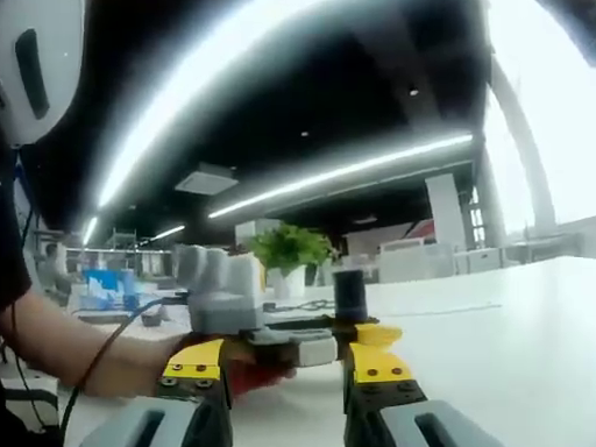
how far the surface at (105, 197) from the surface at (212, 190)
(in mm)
2285 mm
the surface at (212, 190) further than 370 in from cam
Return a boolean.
false
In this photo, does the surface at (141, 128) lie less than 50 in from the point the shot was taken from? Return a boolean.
false
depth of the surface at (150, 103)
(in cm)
204.1 cm
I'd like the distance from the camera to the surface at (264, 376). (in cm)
17.9 cm
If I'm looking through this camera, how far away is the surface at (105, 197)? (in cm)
372.3 cm
